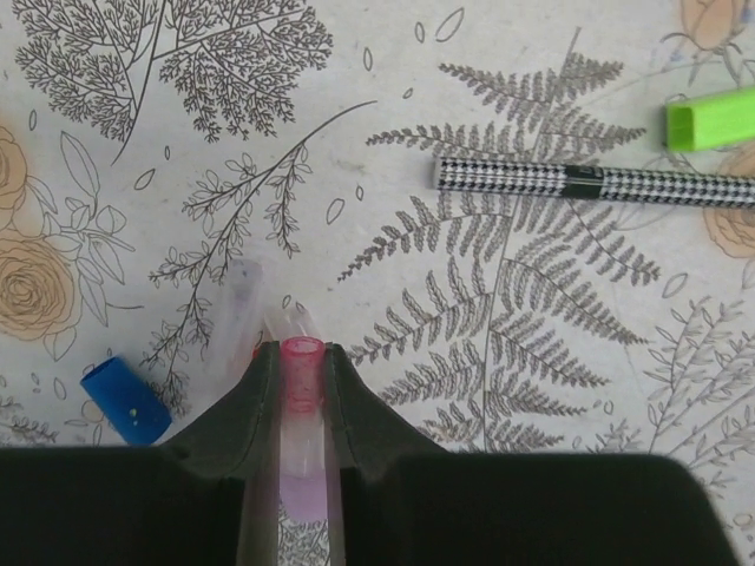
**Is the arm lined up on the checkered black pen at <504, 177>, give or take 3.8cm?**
no

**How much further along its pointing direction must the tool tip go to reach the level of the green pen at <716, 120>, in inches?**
about 1.4in

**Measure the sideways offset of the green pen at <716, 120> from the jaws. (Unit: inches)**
4.2in to the right

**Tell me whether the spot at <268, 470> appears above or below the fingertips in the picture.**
below

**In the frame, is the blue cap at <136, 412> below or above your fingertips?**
below

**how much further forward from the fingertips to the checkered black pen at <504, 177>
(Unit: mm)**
about 33mm

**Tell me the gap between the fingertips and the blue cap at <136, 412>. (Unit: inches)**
about 2.6in

